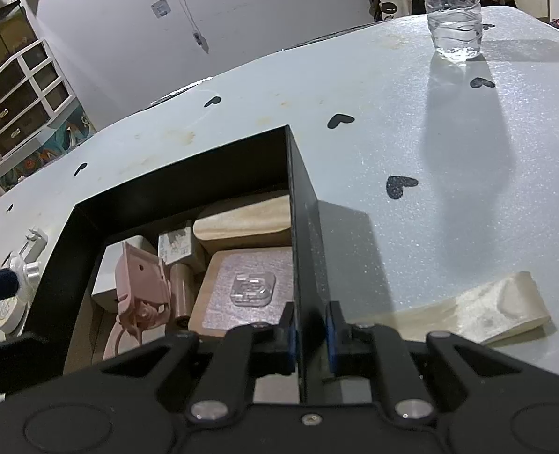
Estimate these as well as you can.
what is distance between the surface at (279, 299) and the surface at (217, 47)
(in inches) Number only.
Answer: 43.0
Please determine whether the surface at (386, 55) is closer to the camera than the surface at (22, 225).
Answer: yes
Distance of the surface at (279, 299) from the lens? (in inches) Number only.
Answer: 7.5
